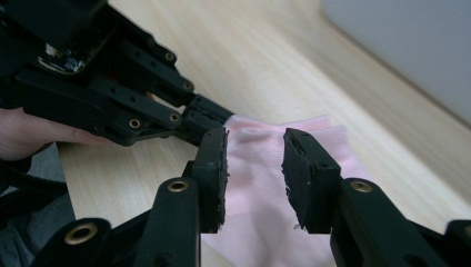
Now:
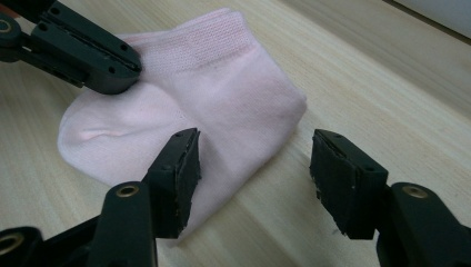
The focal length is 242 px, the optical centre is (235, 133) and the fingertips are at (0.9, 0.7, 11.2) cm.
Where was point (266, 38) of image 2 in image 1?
[356, 155]
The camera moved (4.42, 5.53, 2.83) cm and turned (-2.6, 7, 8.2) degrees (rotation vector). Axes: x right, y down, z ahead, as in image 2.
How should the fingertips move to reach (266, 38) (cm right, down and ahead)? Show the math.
In image 1: (356, 155)
Lens distortion: small
Without the rotation = (356, 155) rotated by (2.6, -7, -8.2) degrees = (322, 129)
Shift in y = 129 - 38 = 91 px
Pixels from centre = 129 - 133 = -4 px
Depth = (focal length * move down - pixels from centre * move ahead) / shift = (242 * 5.53 - (-4) * 2.83) / 91 = (1338.26 - (-11.32)) / 91 = 1349.58 / 91 = 14.8 cm
Right of the camera = (x - centre x) * depth / focal length = (266 - 235) * 14.8 / 242 = 1.9 cm
Down from the camera = (y - centre y) * depth / focal length = (38 - 133) * 14.8 / 242 = -5.8 cm
Offset = (right, down, depth) - fingertips = (1.9, -5.8, 14.8) - (0.9, 0.7, 11.2) = (1.0, -6.5, 3.6) cm
Between the fingers? no
